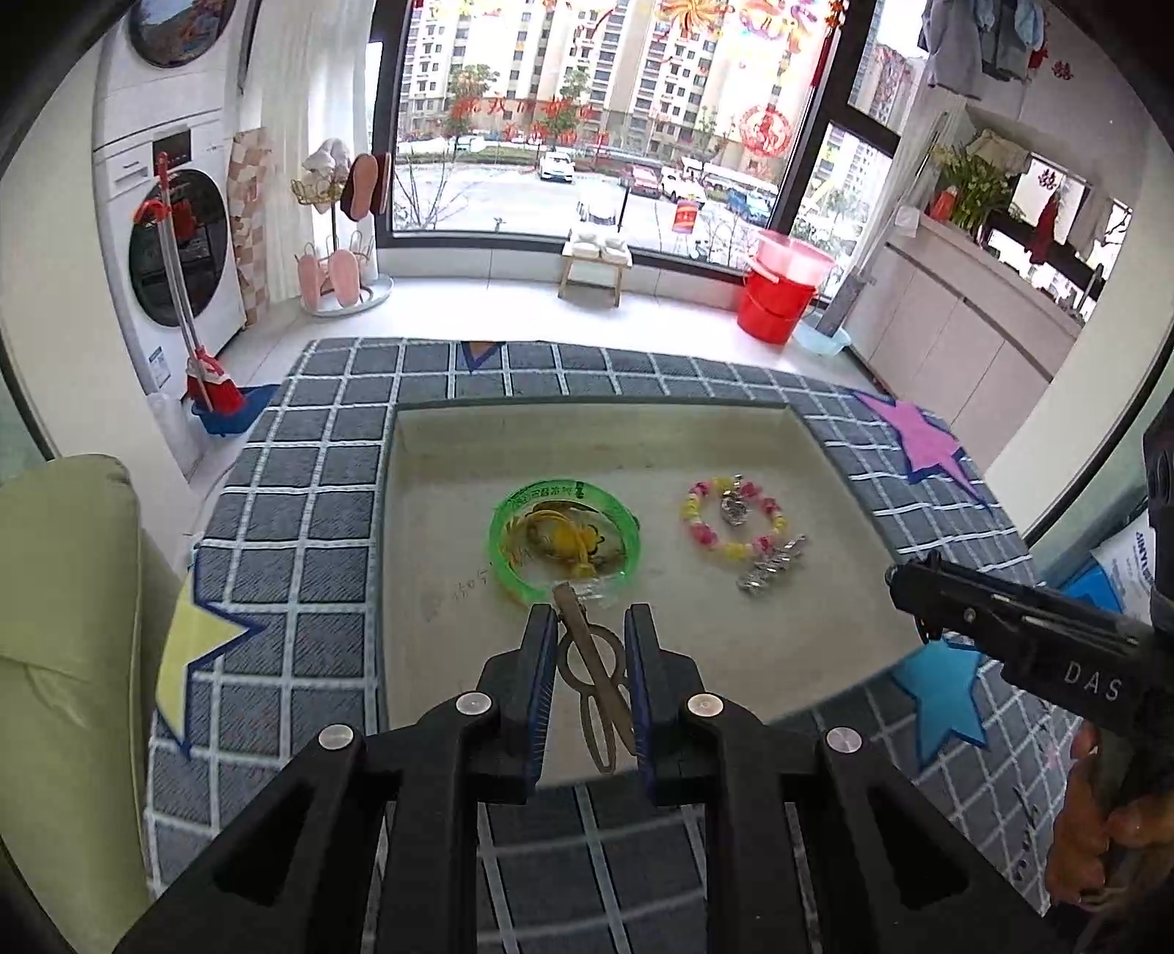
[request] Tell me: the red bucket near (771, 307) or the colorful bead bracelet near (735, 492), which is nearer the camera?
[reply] the colorful bead bracelet
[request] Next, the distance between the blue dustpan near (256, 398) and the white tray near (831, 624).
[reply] 52 inches
